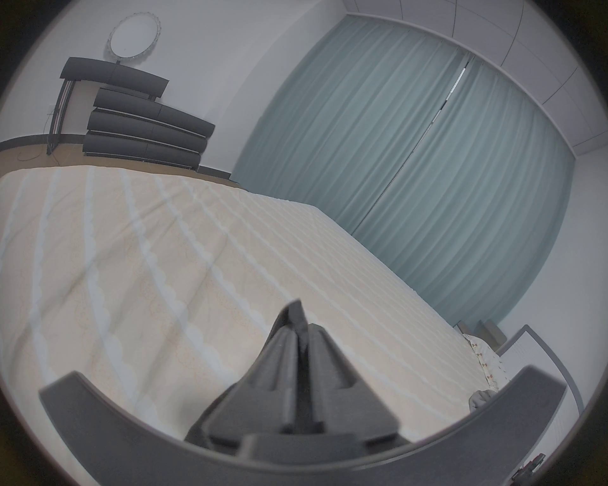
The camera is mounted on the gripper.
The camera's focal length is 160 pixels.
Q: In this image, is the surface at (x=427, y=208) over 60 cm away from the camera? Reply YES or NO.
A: YES
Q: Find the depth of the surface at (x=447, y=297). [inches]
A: 42 in
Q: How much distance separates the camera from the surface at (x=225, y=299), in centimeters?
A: 19 cm
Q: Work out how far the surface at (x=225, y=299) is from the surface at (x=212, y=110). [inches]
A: 82 in
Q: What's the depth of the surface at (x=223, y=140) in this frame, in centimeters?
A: 154 cm
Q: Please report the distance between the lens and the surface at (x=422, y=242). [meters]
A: 1.13 m
